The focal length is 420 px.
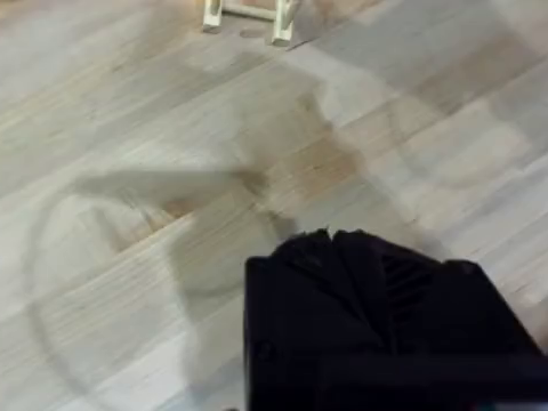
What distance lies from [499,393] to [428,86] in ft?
1.31

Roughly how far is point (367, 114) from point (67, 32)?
29.2 cm

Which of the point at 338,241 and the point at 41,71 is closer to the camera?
the point at 338,241

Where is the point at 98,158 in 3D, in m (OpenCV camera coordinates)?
(-0.157, -0.043, 0.361)

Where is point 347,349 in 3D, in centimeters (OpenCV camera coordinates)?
(2.2, 4.4, 12.8)

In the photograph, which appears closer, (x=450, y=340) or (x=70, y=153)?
(x=450, y=340)

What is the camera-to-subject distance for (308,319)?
13.8 centimetres

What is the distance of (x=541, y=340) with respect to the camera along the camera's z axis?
46.9cm

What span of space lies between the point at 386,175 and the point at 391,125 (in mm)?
52

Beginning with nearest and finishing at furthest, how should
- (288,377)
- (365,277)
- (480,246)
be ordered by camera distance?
(288,377)
(365,277)
(480,246)

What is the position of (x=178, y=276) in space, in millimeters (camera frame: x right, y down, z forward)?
(-88, 66, 375)

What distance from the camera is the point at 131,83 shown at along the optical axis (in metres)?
0.37

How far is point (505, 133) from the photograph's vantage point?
469mm

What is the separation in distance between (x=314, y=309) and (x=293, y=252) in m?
0.04

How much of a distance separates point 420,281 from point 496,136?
364 mm

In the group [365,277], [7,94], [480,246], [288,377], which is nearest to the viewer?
[288,377]

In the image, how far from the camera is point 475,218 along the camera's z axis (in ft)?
1.49

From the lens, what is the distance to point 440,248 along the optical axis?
1.456ft

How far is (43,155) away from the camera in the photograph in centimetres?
34.9

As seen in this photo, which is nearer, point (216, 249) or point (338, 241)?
point (338, 241)

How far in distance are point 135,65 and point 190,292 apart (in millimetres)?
214

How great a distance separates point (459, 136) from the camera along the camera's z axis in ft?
1.49

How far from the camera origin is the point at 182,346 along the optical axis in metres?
0.37
